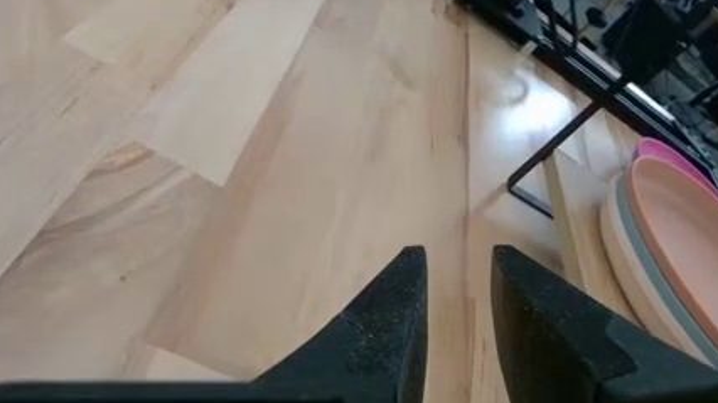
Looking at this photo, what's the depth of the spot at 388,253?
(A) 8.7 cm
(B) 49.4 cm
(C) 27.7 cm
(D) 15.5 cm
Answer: (C)
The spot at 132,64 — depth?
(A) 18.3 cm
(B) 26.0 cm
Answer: (B)
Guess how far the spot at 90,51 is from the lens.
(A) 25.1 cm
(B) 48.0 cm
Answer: (A)
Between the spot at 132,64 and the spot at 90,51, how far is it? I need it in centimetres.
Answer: 1.8 cm
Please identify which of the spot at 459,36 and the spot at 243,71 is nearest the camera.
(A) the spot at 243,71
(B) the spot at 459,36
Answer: (A)
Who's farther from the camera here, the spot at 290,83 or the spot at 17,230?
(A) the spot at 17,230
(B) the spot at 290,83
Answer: (B)
